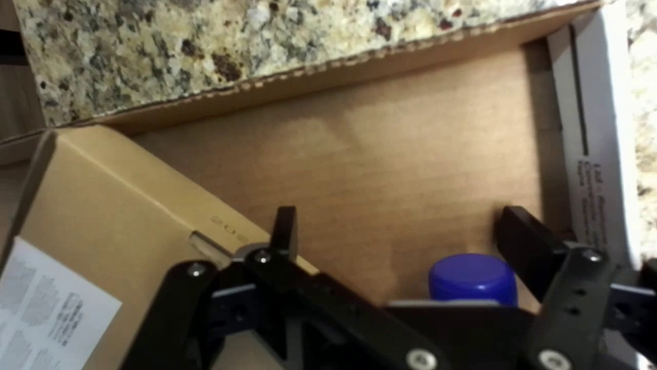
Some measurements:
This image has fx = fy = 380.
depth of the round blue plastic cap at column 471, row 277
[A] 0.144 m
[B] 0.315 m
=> [A] 0.144 m
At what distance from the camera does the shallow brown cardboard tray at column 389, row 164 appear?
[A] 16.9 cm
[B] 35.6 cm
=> [A] 16.9 cm
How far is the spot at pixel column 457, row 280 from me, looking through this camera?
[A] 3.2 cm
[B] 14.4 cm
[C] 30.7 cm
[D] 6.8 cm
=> [B] 14.4 cm
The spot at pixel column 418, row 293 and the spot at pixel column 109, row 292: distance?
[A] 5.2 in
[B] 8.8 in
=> [A] 5.2 in
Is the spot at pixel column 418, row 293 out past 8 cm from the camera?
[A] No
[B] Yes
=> [B] Yes
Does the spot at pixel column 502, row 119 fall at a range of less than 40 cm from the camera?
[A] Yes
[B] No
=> [A] Yes
